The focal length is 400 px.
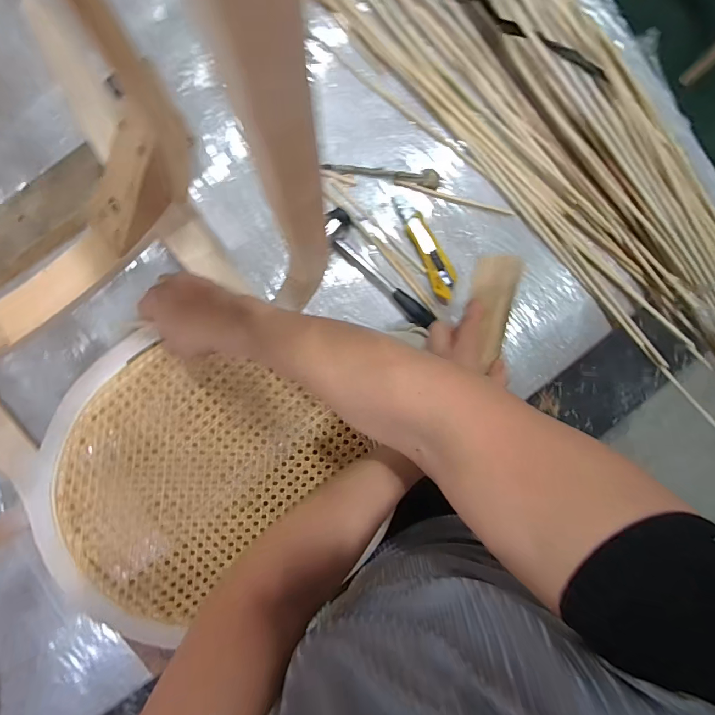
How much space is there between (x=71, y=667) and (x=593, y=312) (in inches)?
38.59

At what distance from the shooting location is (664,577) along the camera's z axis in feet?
0.666

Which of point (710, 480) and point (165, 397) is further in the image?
point (710, 480)

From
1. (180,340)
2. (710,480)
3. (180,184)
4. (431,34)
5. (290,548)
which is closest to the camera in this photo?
(290,548)

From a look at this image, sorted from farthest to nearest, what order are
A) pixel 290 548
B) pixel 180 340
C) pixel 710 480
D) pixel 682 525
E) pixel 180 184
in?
pixel 710 480 > pixel 180 184 > pixel 180 340 > pixel 290 548 > pixel 682 525

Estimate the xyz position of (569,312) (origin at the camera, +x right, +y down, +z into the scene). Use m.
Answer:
(0.324, -0.068, 0.617)

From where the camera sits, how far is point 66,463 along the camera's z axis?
0.497 m

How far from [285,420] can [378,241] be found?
30.1 centimetres

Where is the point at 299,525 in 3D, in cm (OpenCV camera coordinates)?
(-5.1, 14.7, 35.3)

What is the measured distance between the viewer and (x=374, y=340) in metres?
0.315

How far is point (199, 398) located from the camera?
0.514 m

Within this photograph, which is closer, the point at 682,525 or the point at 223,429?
the point at 682,525

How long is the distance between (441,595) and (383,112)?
0.633 meters

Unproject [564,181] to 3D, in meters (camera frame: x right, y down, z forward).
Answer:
(0.306, -0.260, 0.595)

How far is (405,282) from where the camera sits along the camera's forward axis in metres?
0.612

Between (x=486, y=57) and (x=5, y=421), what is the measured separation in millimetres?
800

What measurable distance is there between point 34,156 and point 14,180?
5.0 centimetres

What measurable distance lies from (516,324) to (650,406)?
1020 mm

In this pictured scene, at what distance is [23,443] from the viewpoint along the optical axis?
0.485m

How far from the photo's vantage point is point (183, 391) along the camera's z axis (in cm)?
51.1

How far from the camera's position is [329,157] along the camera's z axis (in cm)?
60.7

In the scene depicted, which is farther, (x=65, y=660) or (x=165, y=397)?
(x=65, y=660)

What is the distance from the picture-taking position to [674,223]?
55.0 cm
